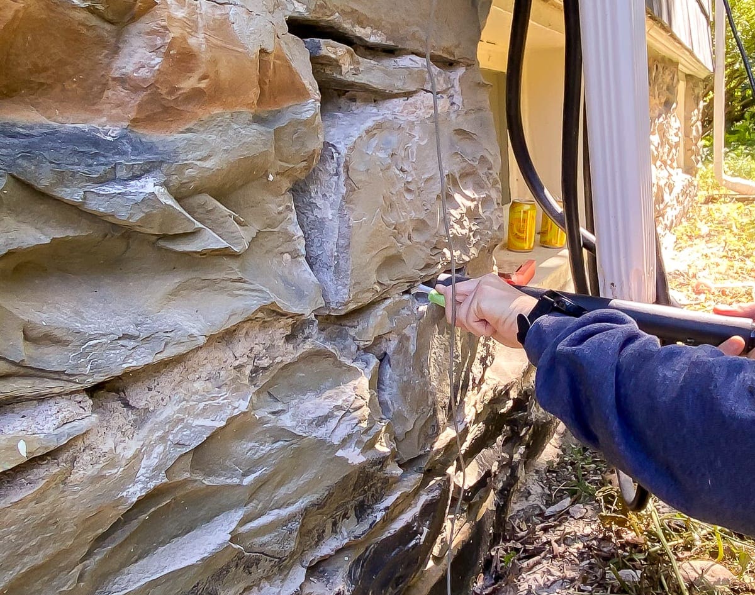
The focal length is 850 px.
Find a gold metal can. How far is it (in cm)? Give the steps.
Position in the image: (521, 225)
Endpoints: (520, 251), (523, 199)
Span in the image = √((523 − 520)² + (251 − 199)²) = 52 px
Actual span ≈ 12.0 cm
Depth = focal length × actual span ÷ span in the image = 850 × 12.0 ÷ 52 = 196.2 cm
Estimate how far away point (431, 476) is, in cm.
134.9
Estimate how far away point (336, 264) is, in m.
1.138
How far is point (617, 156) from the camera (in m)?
1.173
